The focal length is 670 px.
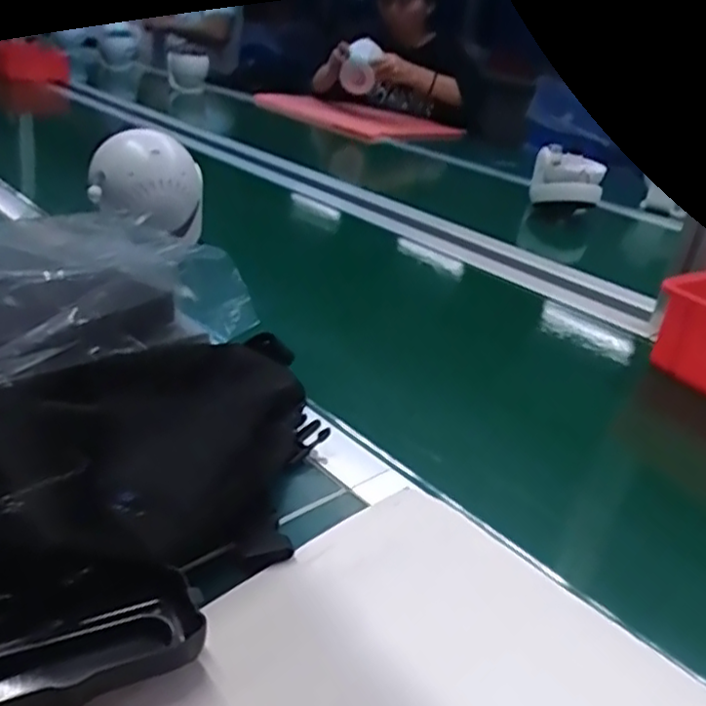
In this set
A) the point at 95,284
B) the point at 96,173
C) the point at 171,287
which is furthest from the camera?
the point at 96,173

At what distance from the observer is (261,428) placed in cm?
40.0

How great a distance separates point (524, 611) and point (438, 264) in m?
0.518

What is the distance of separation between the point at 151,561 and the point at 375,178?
4.787ft

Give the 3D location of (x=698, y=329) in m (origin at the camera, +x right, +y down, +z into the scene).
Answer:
(0.306, -0.021, 0.595)

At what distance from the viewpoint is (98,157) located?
0.688 m

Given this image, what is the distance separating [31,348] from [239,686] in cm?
22.9

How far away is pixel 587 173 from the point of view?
1084 millimetres

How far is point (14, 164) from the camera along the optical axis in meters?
1.628

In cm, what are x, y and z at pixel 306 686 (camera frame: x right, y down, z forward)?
(-2.2, 15.6, 31.4)

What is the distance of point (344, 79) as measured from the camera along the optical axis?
1.593 meters

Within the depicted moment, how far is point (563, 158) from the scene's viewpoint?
3.720 ft

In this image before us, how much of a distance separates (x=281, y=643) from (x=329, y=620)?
29 mm

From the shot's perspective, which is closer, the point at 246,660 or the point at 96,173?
the point at 246,660

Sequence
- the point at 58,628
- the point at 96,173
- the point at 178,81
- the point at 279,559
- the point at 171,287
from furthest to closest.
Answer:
1. the point at 178,81
2. the point at 96,173
3. the point at 171,287
4. the point at 279,559
5. the point at 58,628

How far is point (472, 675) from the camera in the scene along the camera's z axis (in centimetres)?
34.0

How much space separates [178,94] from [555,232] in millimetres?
1095

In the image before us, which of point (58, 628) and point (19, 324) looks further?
point (19, 324)

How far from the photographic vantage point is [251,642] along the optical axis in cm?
32.2

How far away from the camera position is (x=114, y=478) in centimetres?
36.5

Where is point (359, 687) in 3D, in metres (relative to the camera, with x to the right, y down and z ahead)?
(0.003, 0.160, 0.320)
